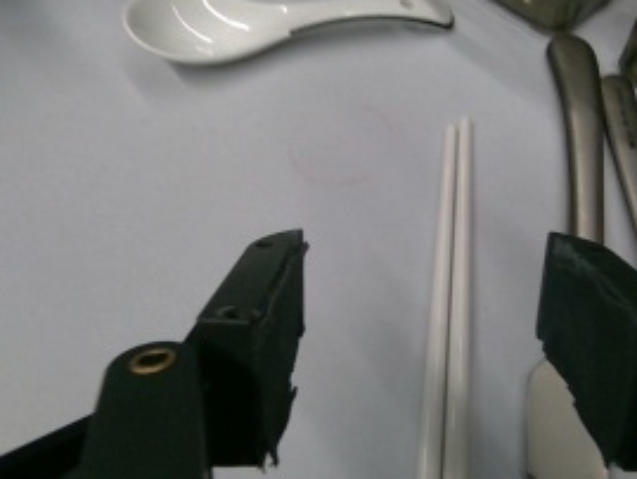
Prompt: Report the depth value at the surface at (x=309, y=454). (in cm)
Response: About 14 cm.

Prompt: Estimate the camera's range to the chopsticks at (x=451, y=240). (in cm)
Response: About 17 cm.

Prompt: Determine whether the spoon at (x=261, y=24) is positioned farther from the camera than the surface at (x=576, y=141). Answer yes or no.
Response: Yes.

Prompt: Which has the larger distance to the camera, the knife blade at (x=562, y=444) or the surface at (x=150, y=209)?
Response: The surface at (x=150, y=209).

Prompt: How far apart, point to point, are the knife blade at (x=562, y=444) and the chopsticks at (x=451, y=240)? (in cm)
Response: About 7 cm.

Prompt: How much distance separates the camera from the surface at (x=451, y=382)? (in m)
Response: About 0.15 m.

